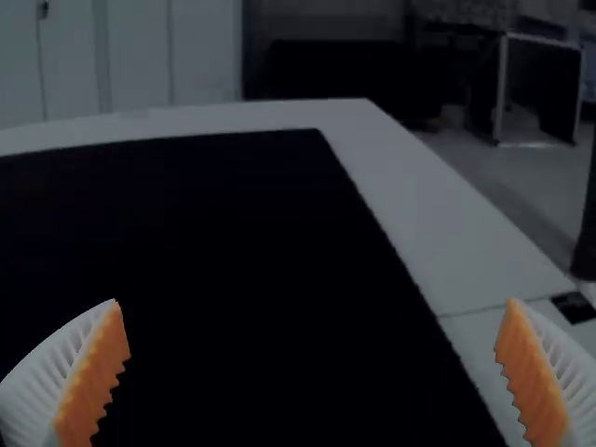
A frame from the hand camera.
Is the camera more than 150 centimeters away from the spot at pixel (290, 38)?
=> Yes
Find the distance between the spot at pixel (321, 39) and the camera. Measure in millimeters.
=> 3648 millimeters
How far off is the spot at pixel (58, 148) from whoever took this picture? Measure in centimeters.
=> 80.2 centimeters
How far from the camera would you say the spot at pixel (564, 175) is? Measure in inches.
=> 110.9 inches
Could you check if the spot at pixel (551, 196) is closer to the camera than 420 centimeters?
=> Yes
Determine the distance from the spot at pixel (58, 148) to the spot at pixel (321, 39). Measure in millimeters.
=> 3184 millimeters
